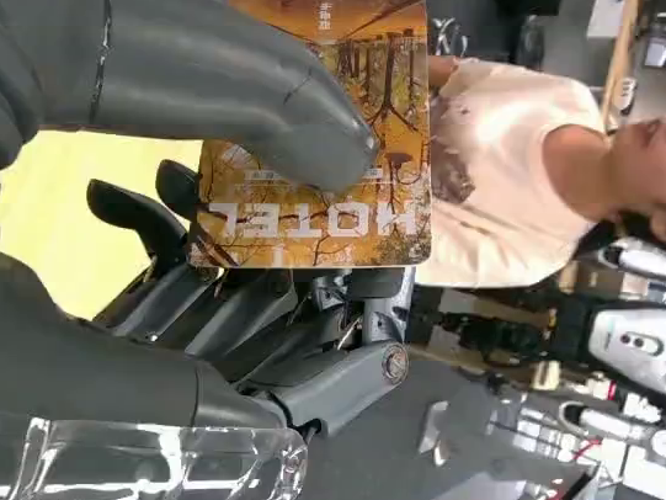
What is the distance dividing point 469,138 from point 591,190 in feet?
0.668

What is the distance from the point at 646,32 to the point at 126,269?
298.5 centimetres

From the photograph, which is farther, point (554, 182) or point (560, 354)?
point (560, 354)

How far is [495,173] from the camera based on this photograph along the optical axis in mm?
832

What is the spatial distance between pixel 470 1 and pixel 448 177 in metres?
2.150

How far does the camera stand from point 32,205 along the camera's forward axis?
0.408 m

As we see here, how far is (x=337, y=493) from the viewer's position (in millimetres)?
2617

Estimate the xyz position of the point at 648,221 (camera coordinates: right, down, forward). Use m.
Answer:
(0.443, -0.041, 0.720)

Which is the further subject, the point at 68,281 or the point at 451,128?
the point at 451,128

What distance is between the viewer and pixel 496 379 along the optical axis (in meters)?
2.071

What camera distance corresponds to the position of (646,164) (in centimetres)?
67.8

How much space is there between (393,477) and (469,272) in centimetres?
266.0

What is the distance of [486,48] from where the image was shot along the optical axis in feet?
9.490

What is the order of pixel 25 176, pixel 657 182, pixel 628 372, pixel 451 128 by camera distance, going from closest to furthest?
pixel 25 176 → pixel 657 182 → pixel 451 128 → pixel 628 372

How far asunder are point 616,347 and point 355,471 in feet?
5.001

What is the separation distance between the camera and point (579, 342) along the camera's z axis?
1.816 meters

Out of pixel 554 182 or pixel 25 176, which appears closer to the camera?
pixel 25 176

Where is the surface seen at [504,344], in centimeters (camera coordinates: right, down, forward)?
(65.9, 36.2, 201.2)

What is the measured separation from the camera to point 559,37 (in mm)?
2610

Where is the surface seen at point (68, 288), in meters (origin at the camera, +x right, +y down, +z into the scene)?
(-0.216, 0.032, 0.446)

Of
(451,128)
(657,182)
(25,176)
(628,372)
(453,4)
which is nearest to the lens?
(25,176)

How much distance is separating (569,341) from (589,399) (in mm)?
207

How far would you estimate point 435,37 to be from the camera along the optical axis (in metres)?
2.336
